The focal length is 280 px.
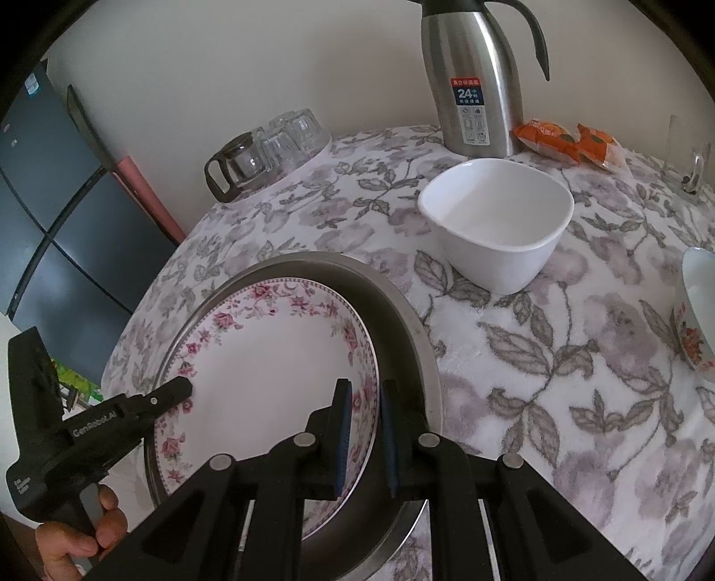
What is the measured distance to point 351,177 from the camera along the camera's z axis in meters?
0.374

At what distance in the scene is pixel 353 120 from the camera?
491mm

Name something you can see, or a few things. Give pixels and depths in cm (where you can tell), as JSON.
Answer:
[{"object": "flower-rimmed plate", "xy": [269, 357], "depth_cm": 19.3}, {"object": "dark handle", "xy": [212, 180], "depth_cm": 42.4}, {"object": "white squarish bowl", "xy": [496, 223], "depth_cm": 22.9}, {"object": "wide steel tray", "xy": [411, 330], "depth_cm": 13.0}, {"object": "white cloth", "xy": [513, 357], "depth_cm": 16.4}, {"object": "steel thermos jug", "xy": [474, 81]}]

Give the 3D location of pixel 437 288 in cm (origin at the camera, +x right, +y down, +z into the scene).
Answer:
(6.0, -2.2, 21.6)

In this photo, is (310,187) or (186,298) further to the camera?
(310,187)

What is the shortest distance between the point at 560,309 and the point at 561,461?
0.109 metres

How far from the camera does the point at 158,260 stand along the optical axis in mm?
1094

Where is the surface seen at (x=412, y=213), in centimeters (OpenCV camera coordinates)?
(5.3, -10.9, 27.8)

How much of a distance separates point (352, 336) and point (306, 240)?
7.77 inches

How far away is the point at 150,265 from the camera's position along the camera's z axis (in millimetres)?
1057

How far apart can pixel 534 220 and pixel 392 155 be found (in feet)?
0.884

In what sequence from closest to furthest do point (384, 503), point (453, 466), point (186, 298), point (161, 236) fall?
point (453, 466) → point (384, 503) → point (186, 298) → point (161, 236)

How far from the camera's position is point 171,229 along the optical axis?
118.6 centimetres

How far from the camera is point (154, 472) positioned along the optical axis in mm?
137

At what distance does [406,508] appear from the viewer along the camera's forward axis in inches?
3.36

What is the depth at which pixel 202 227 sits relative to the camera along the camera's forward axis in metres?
0.495

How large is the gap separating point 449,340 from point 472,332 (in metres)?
0.018

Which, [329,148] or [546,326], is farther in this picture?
[329,148]
